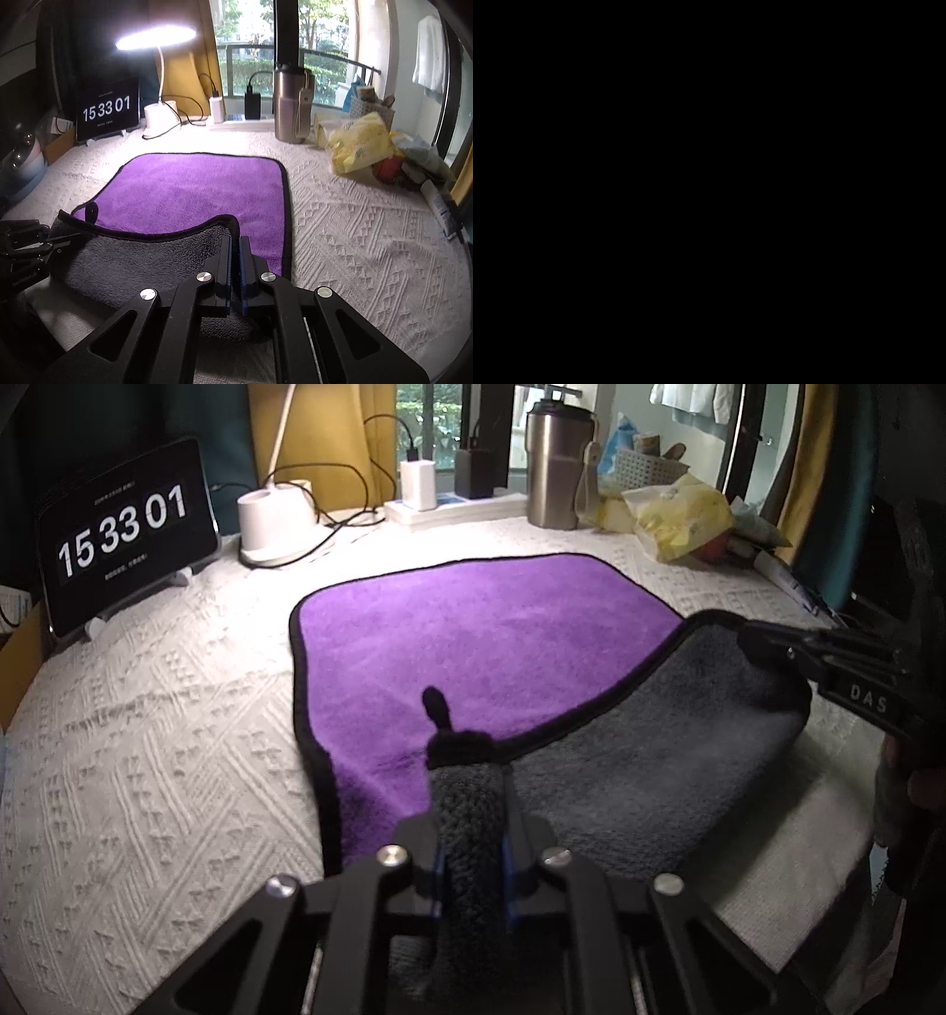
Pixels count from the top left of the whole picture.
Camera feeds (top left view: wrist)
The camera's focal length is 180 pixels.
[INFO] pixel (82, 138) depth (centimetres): 43.0
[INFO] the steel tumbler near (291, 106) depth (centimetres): 31.6
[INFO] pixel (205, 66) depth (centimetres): 38.4
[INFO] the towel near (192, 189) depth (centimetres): 25.1
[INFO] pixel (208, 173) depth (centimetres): 28.1
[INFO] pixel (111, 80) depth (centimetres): 42.3
